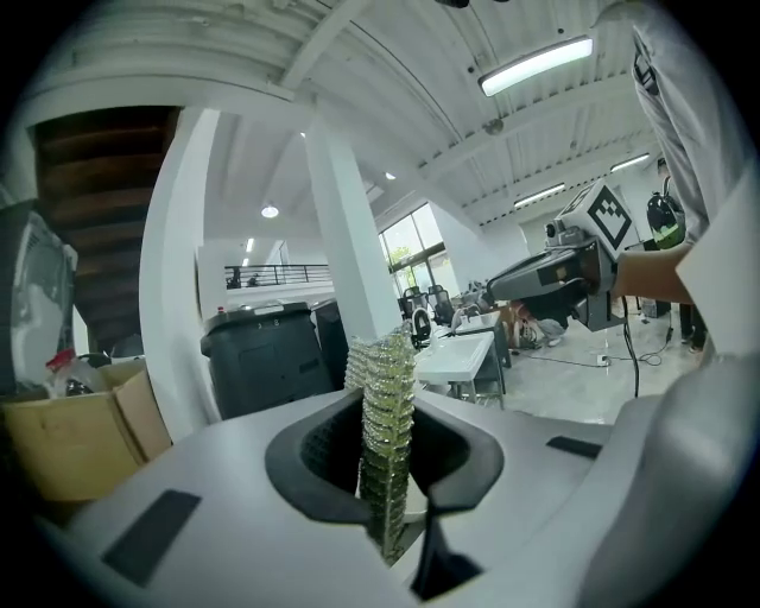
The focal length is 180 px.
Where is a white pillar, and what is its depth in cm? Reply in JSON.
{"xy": [350, 238], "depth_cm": 83.5}
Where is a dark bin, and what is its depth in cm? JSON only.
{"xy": [267, 356], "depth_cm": 72.9}
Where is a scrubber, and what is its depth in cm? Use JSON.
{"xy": [387, 381], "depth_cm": 8.0}
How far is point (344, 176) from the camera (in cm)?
92.4
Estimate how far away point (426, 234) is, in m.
4.96
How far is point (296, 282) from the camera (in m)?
5.70
